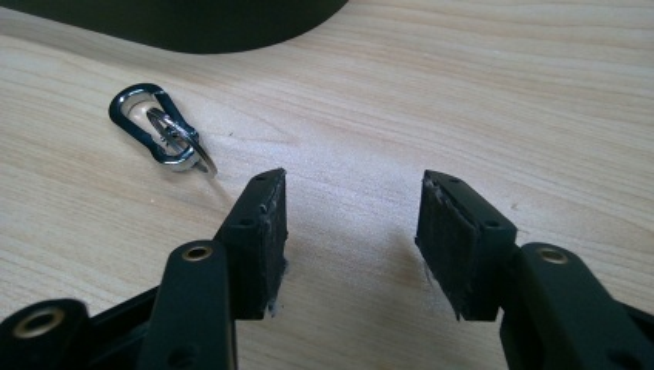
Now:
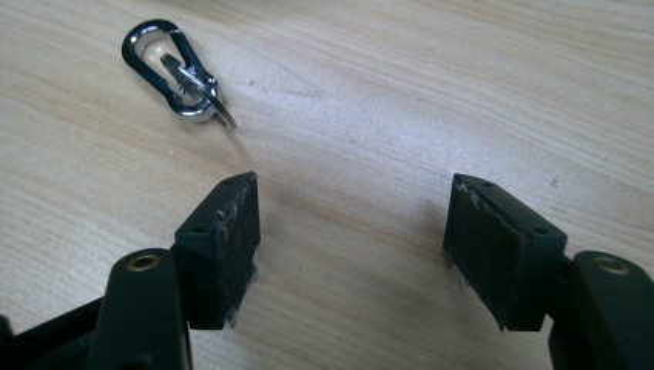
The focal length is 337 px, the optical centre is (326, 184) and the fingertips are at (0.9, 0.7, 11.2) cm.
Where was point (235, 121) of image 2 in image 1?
[216, 167]
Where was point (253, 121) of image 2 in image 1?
[233, 167]
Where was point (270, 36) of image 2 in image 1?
[247, 93]
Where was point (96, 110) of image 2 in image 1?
[80, 165]
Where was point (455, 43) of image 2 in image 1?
[412, 92]
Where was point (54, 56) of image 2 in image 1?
[42, 119]
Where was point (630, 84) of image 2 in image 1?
[563, 118]
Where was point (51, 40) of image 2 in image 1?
[41, 106]
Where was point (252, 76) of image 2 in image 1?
[231, 128]
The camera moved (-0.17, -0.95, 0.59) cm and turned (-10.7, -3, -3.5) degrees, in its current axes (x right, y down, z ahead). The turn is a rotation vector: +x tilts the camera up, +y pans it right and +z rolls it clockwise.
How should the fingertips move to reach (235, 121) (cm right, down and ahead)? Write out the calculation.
Same point in image 1: (216, 167)
Lens distortion: small
Corrected for the turn = (216, 167) rotated by (10.7, 3, 3.5) degrees = (236, 97)
Shift in y = 97 - 121 = -24 px
Pixels from centre = 97 - 184 = -87 px
Depth = (focal length · move down - pixels from centre · move ahead) / shift = (337 · (-0.95) - (-87) · 0.59) / (-24) = (-320.15 - (-51.33)) / (-24) = -268.82 / (-24) = 11.2 cm
Right of the camera = (x - centre x) · depth / focal length = (235 - 326) · 11.2 / 337 = -3.0 cm
Down from the camera = (y - centre y) · depth / focal length = (121 - 184) · 11.2 / 337 = -2.1 cm
From the fingertips = (right, down, depth) - fingertips = (-3.0, -2.1, 11.2) - (0.9, 0.7, 11.2) = (-3.9, -2.8, 0.0) cm
Between the fingers? no
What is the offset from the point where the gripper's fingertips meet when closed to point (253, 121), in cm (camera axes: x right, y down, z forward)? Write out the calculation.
Same point in image 1: (233, 167)
Lens distortion: small
Corrected for the turn = (233, 167) rotated by (10.7, 3, 3.5) degrees = (253, 98)
Shift in y = 98 - 121 = -23 px
Pixels from centre = 98 - 184 = -86 px
Depth = (focal length · move down - pixels from centre · move ahead) / shift = (337 · (-0.95) - (-86) · 0.59) / (-23) = (-320.15 - (-50.74)) / (-23) = -269.41 / (-23) = 11.7 cm
Right of the camera = (x - centre x) · depth / focal length = (253 - 326) · 11.7 / 337 = -2.5 cm
Down from the camera = (y - centre y) · depth / focal length = (121 - 184) · 11.7 / 337 = -2.2 cm
From the fingertips = (right, down, depth) - fingertips = (-2.5, -2.2, 11.7) - (0.9, 0.7, 11.2) = (-3.4, -2.9, 0.5) cm
Between the fingers? no
